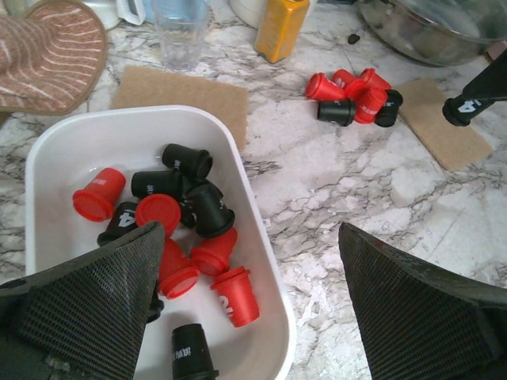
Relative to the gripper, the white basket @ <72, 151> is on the left.
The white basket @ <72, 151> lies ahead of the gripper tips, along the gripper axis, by 11.8 cm.
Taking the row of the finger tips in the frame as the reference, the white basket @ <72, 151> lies above it.
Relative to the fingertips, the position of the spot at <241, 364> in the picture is lower.
